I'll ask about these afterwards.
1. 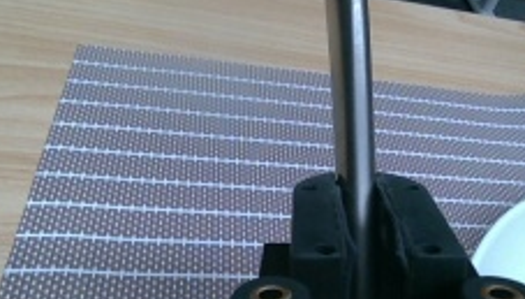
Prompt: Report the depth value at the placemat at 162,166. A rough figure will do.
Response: 7 inches

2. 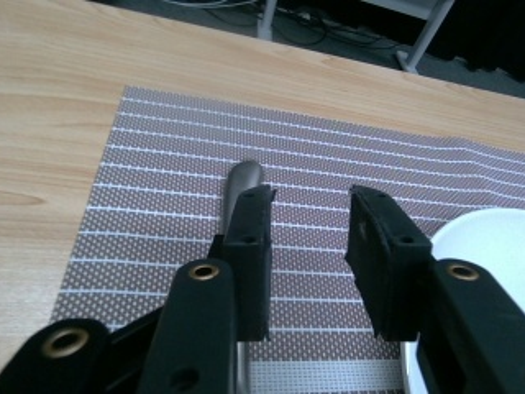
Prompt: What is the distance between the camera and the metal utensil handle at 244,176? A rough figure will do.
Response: 7 inches

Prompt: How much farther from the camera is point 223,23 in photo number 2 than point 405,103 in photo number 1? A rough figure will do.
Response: 51 inches

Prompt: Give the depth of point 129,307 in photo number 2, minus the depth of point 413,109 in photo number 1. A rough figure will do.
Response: -4 inches

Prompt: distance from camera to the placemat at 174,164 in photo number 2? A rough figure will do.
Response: 7 inches

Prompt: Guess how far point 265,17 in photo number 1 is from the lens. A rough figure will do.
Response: 11 inches

